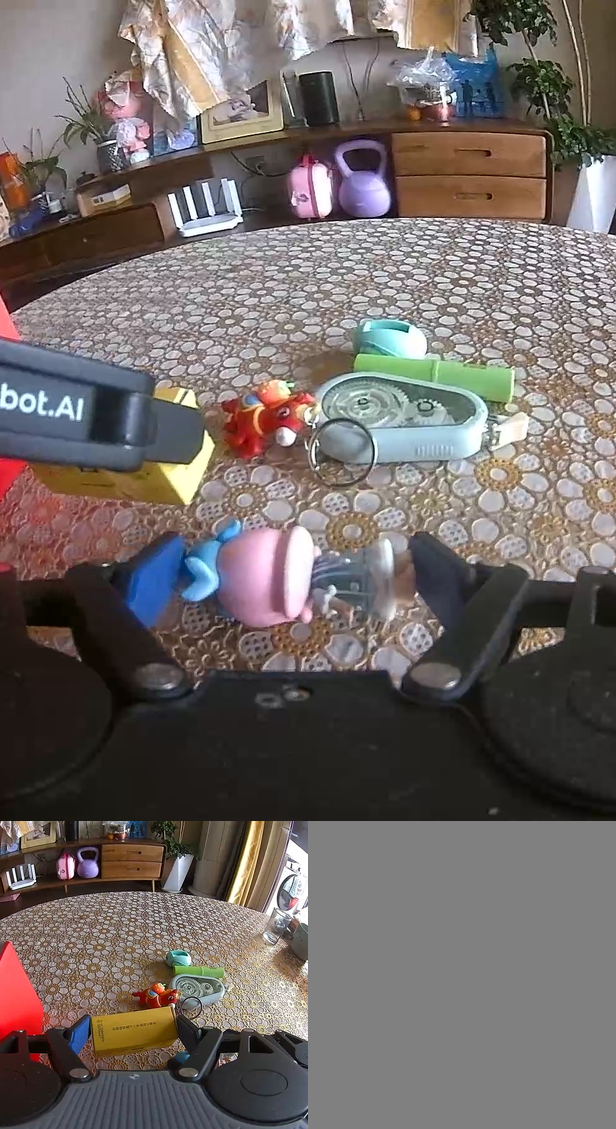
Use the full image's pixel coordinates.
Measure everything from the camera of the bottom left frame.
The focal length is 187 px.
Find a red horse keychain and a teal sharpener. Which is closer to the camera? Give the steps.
Red horse keychain: at (157, 998), depth ≈ 21.3 cm
Teal sharpener: at (178, 958), depth ≈ 25.9 cm
Depths: 21.3 < 25.9
Answer: red horse keychain
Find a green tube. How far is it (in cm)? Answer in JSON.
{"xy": [198, 972], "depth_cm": 25.2}
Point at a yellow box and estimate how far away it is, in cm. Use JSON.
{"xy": [133, 1033], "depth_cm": 13.0}
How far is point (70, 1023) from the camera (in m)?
0.201
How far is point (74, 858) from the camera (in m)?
1.220
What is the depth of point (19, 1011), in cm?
14.0
